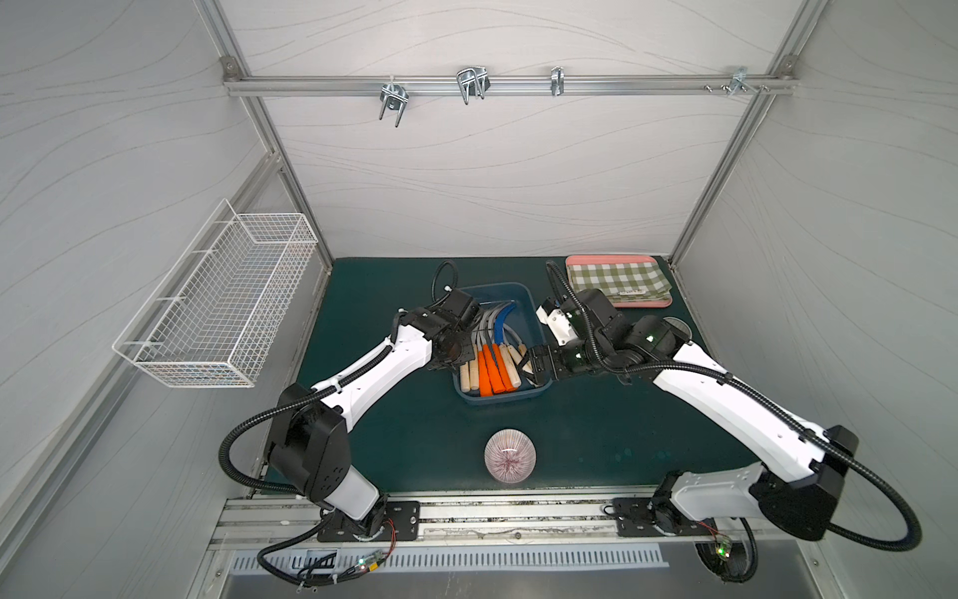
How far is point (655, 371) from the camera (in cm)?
47.6
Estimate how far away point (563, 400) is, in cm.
93.0
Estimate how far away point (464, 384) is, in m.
0.92
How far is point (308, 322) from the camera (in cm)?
113.5
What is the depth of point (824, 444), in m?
0.41
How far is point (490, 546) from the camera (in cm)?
72.8
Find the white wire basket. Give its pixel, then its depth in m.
(213, 319), 0.692 m
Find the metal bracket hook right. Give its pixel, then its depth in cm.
(739, 78), 78.0 cm
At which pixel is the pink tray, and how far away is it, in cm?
(572, 261), 124.8 cm
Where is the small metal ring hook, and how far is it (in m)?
(558, 85), 0.792 m
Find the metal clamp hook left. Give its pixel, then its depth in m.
(393, 95), 0.811 m
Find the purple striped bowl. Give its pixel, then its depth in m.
(510, 455), 0.824 m
